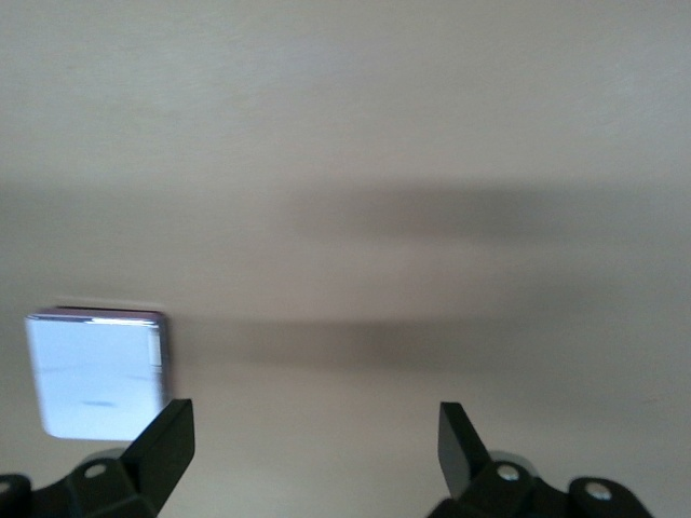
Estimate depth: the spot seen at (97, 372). 24.8 centimetres.
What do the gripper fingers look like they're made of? Black plastic or metal
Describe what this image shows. Two black gripper fingers reach in from the bottom over a plain pale surface, with a shiny, rounded-square object near the left finger and soft shadows across the surface.
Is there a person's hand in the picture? No, there is no hand in view.
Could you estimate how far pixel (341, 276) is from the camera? 24.7 centimetres.
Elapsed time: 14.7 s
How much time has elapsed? 14.7 s
